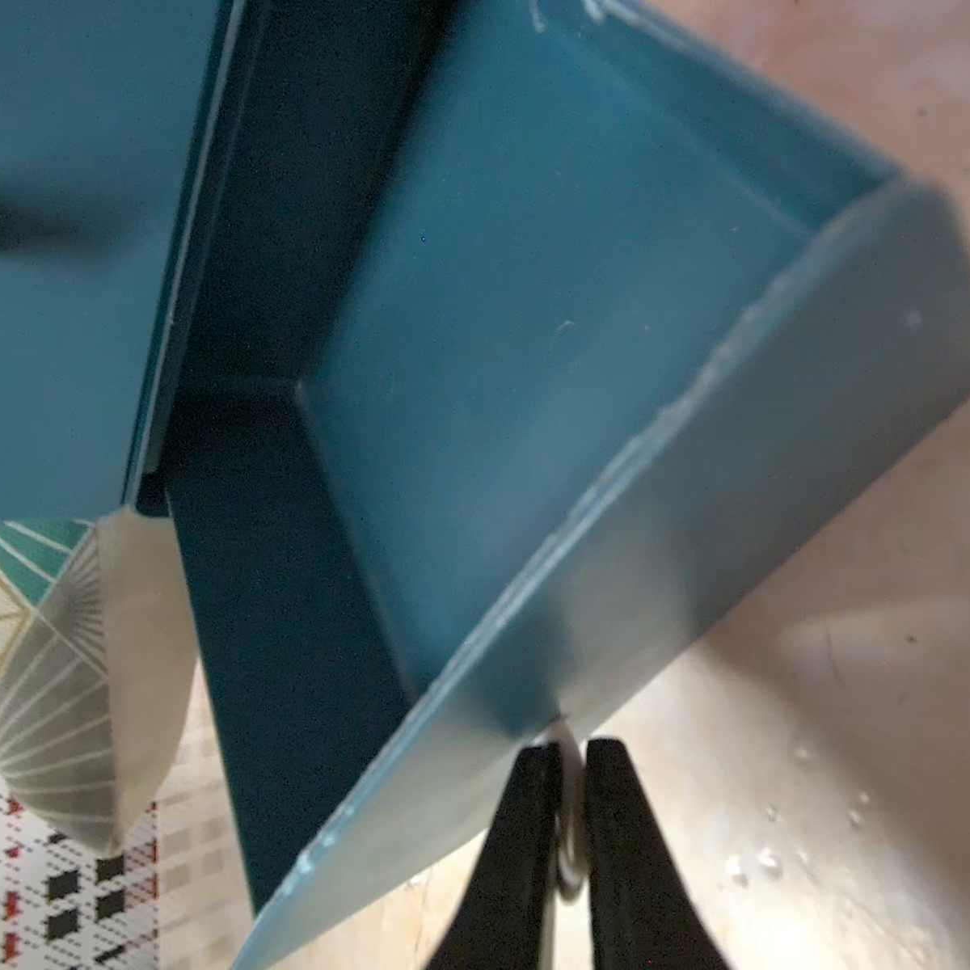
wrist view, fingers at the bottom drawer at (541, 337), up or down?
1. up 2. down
1.
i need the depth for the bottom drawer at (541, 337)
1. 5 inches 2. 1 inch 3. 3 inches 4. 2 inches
1.
